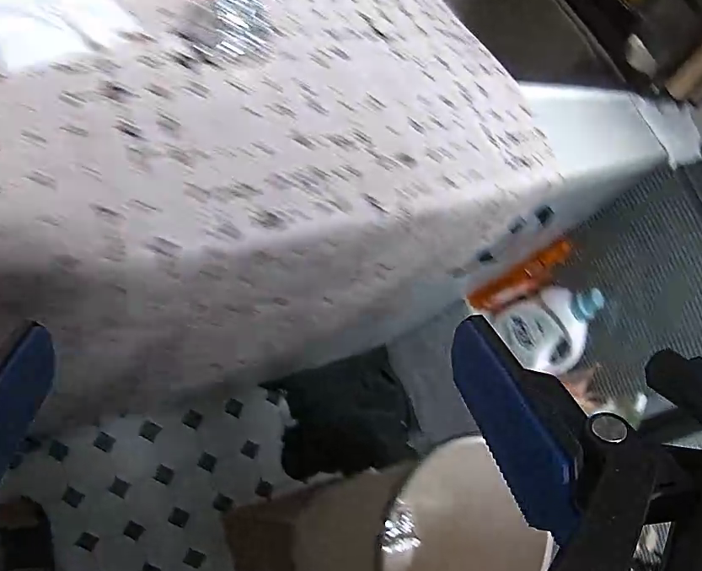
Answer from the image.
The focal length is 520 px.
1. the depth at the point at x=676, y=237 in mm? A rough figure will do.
806
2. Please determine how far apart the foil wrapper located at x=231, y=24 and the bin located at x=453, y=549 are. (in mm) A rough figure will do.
684
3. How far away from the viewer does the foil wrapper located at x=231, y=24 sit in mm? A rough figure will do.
239
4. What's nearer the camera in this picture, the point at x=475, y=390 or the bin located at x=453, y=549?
point at x=475, y=390
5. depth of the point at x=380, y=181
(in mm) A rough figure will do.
275
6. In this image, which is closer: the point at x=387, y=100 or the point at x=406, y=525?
point at x=387, y=100
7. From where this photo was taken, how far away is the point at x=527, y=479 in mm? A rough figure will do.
88
